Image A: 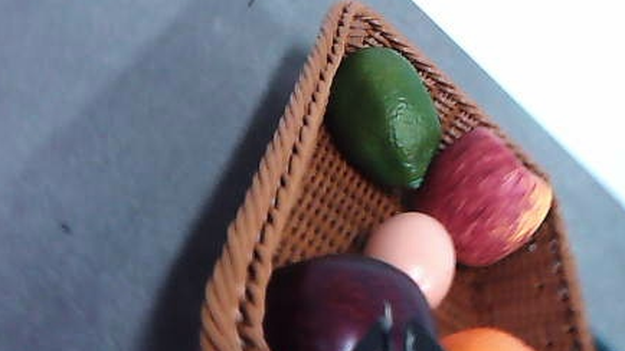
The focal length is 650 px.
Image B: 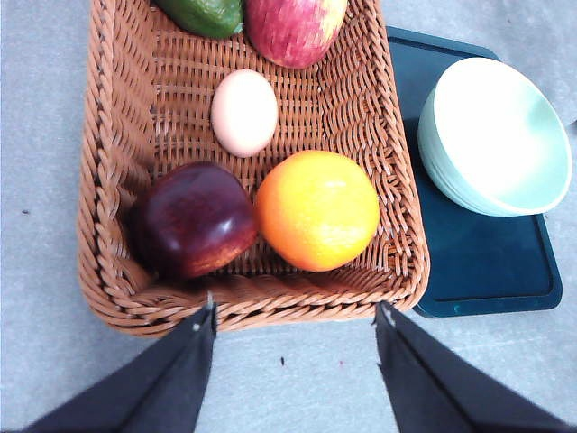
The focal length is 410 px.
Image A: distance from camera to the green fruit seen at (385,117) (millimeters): 351
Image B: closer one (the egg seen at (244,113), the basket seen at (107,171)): basket
